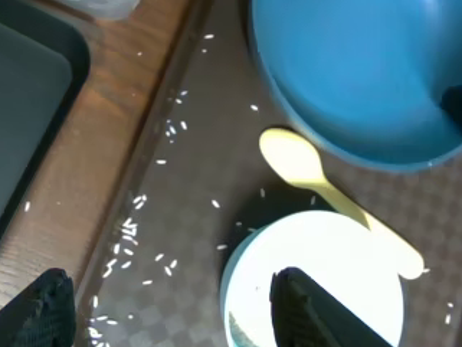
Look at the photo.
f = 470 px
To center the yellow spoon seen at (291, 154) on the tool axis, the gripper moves 9 cm to the right and 9 cm down.
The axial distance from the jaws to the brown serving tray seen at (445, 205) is 23 cm.
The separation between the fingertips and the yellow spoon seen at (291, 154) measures 26 cm.
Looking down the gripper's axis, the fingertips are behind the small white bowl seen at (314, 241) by 18 cm.
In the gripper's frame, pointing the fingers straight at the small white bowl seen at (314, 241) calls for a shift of 10 cm to the right and 13 cm down.
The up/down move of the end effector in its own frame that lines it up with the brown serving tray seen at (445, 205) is 14 cm down.
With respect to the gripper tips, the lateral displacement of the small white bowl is 10 cm to the right.
